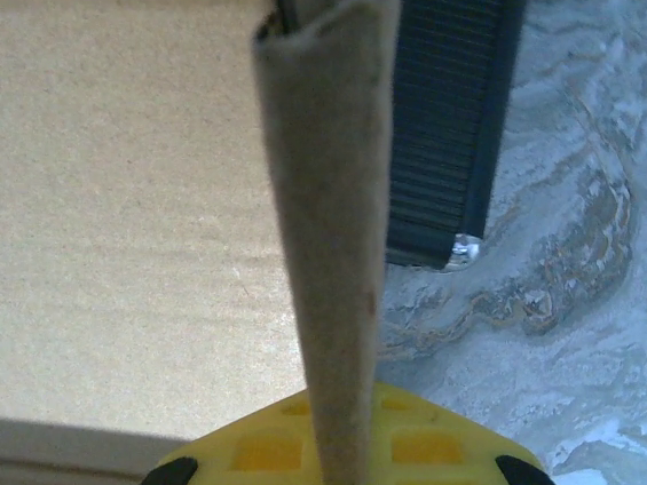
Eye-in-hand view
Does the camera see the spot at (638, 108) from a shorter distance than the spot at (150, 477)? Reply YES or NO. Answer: NO
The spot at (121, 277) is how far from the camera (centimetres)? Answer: 21.2 cm
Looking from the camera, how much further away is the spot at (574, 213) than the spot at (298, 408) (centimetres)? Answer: 16.6 cm
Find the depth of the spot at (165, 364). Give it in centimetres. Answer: 21.5 cm
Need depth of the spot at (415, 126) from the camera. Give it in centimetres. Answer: 18.0 cm
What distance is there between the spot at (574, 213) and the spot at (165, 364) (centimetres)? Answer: 23.1 cm
